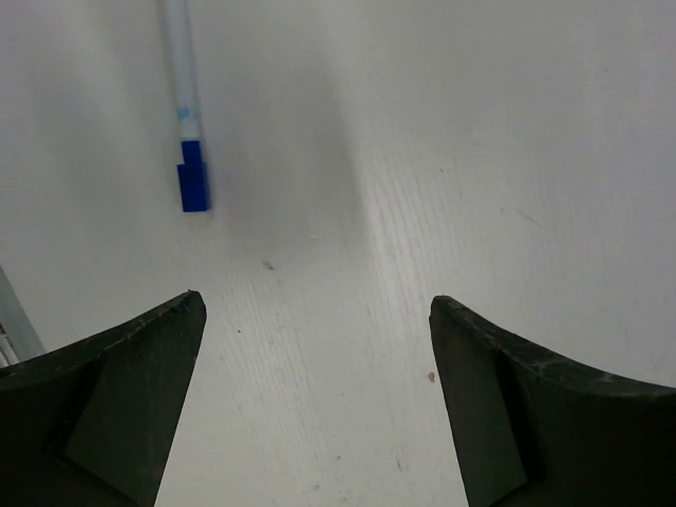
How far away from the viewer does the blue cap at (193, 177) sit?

198 millimetres

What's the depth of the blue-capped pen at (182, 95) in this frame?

194 millimetres

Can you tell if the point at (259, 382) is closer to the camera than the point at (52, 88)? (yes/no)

no

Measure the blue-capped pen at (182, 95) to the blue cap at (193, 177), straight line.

39 millimetres

